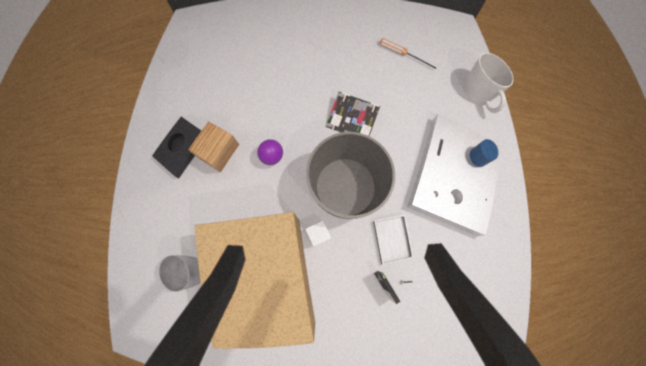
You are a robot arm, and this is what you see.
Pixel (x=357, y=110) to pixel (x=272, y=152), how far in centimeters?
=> 17 cm.
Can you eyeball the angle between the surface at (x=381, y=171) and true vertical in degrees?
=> 7 degrees.
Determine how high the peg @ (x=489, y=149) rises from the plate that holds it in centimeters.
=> 4 cm.
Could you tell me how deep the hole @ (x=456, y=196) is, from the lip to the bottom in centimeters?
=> 2 cm.
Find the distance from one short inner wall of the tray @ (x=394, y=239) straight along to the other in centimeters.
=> 7 cm.
